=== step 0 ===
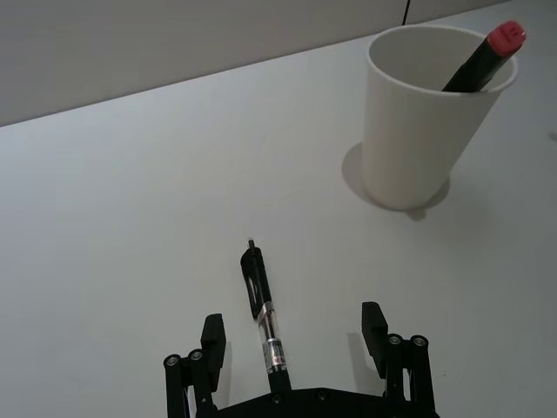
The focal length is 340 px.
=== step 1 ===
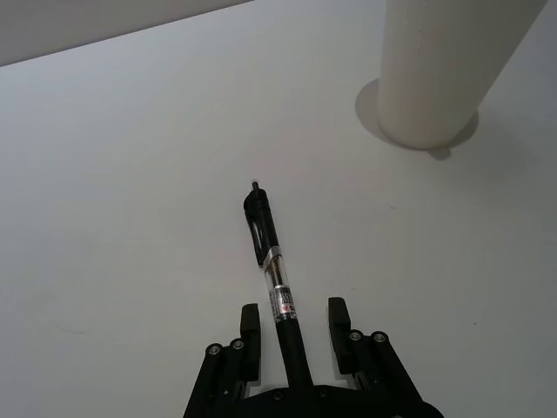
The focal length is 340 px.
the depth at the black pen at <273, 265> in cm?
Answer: 18.2
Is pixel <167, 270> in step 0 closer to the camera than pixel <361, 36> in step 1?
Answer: yes
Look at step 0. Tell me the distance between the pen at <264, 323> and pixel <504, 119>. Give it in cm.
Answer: 34.8
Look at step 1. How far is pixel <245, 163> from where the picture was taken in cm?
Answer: 22.7
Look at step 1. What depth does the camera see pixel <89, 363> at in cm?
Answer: 16.2
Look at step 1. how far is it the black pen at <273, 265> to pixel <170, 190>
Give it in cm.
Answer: 8.3
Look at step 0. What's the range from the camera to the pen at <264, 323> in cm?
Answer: 22.0
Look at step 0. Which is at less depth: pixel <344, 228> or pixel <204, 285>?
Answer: pixel <204, 285>
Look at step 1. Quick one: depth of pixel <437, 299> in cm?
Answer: 18.4
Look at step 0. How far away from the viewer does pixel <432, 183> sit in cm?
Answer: 26.2
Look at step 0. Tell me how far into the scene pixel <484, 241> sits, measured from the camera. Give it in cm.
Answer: 27.3
